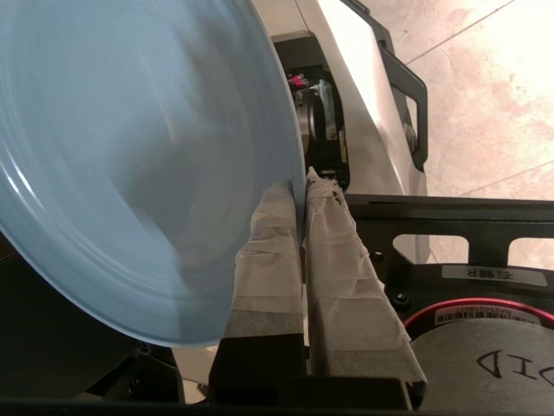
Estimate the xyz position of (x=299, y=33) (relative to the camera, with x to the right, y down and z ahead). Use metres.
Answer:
(0.039, -0.293, 0.623)

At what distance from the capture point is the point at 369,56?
0.615 m

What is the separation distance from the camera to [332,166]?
85.6 centimetres

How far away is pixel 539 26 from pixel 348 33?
1.304 ft

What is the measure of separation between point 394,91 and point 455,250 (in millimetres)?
489

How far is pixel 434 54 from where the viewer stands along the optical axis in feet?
2.574

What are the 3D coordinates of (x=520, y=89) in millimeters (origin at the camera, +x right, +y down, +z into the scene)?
(498, -242, 759)

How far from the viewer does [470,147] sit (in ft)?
2.771

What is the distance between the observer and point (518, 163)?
2.713ft

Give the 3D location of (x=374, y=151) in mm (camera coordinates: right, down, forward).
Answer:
(173, -100, 659)

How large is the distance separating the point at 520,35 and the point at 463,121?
186mm

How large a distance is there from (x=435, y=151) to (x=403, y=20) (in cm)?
29.7

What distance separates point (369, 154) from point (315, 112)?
16.1cm

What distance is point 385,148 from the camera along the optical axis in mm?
648

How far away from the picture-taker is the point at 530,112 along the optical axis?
77.3cm

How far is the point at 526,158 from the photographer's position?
0.815 metres

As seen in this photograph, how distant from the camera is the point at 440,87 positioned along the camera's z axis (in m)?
0.809

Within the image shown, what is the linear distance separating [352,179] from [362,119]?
11.8cm
